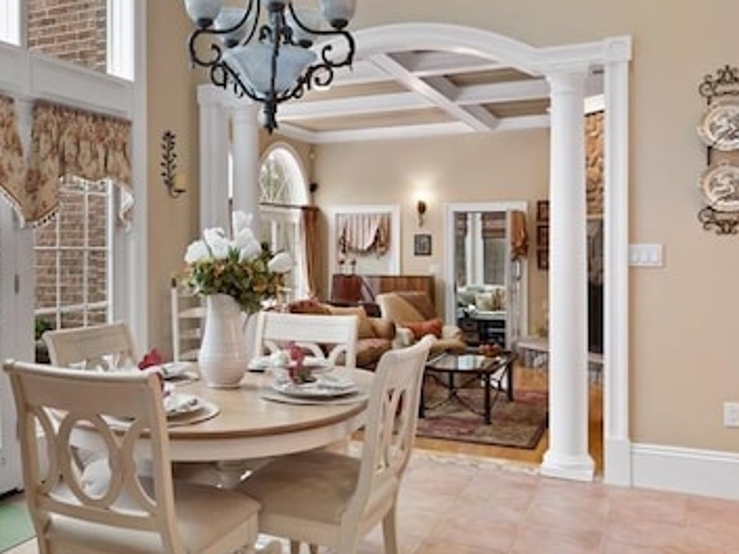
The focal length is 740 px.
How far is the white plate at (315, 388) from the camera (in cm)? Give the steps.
Edges: (272, 389), (358, 389)
Actual size ≈ 30.4 cm
Apparent size = 358 - 272 = 86 px
Depth = focal length × actual size / apparent size = 740 × 30.4 / 86 = 261.6 cm
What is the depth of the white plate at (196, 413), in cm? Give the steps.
Edges: (167, 423), (218, 406)
Actual size ≈ 16.4 cm
Apparent size = √((218 - 167)² + (423 - 406)²) = 54 px
Depth = focal length × actual size / apparent size = 740 × 16.4 / 54 = 224.7 cm
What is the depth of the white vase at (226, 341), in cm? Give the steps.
Edges: (223, 294), (223, 388)
Actual size ≈ 34.9 cm
Apparent size = 388 - 294 = 94 px
Depth = focal length × actual size / apparent size = 740 × 34.9 / 94 = 274.7 cm
